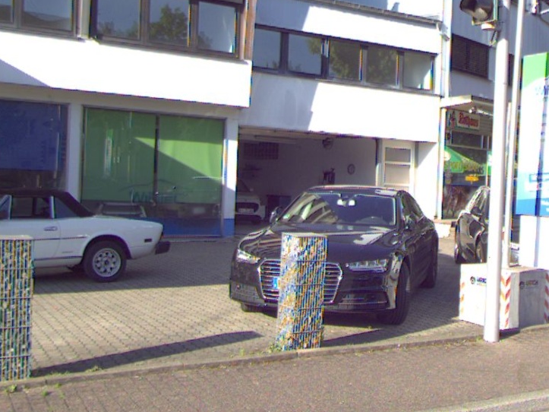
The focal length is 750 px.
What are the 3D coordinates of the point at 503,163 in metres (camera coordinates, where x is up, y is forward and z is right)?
(0.46, 8.05, 2.54)

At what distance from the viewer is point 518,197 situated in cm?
886

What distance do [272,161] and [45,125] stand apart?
11.0 metres

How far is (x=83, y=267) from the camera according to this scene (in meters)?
10.8

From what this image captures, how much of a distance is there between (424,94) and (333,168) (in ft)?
14.5

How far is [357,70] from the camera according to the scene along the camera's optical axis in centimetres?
2019

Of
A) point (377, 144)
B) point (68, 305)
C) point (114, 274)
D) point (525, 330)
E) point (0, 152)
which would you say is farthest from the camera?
point (377, 144)

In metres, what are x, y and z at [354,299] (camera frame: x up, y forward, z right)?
(-0.91, 7.54, 0.83)

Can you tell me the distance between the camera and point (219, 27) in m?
18.7

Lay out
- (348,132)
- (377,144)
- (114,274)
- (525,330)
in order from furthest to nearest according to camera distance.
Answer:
(348,132)
(377,144)
(114,274)
(525,330)

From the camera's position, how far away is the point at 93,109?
1714 cm

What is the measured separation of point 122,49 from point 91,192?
3114mm

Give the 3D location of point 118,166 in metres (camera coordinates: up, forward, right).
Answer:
(0.87, 17.42, -3.47)

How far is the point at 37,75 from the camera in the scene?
1589 centimetres

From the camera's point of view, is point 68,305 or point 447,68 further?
point 447,68

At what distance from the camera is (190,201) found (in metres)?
18.4

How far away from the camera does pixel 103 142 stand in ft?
56.6

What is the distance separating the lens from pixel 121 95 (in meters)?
17.3

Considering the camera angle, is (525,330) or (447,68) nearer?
(525,330)

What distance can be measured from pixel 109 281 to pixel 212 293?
5.88 feet

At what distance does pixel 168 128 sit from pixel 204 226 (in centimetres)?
236

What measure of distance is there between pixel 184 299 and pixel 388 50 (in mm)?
15332

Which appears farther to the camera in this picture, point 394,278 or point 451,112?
point 451,112
